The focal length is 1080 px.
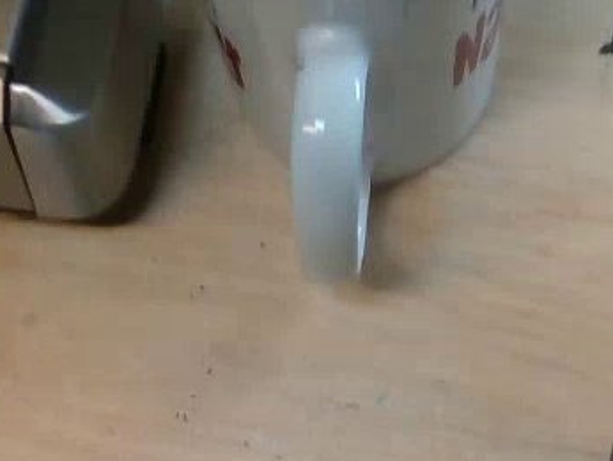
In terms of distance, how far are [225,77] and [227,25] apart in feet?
0.24

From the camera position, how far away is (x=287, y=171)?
0.33m

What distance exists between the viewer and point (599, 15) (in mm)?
338

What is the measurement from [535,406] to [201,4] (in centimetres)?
16.4

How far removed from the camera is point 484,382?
11.79 inches

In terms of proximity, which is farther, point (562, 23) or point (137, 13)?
point (562, 23)

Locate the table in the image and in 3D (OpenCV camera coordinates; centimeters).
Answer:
[254,390], at (-1.5, 4.6, 30.4)

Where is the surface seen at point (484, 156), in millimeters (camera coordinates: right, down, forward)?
(53, -22, 324)

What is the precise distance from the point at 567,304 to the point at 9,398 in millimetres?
162

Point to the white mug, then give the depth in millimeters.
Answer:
(342, 0), 237 millimeters

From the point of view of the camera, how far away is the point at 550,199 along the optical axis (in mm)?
318

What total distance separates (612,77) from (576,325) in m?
0.08

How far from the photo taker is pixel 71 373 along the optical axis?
31.1 centimetres

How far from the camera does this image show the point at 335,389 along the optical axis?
303 mm

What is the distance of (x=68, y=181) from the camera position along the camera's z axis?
297mm

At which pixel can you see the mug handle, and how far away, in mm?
[330,160], 242 mm

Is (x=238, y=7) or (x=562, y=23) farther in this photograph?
(x=562, y=23)

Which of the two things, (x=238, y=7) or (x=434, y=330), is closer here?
(x=238, y=7)

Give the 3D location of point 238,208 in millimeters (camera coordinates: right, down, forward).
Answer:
(-20, -7, 325)

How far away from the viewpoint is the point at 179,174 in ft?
1.09
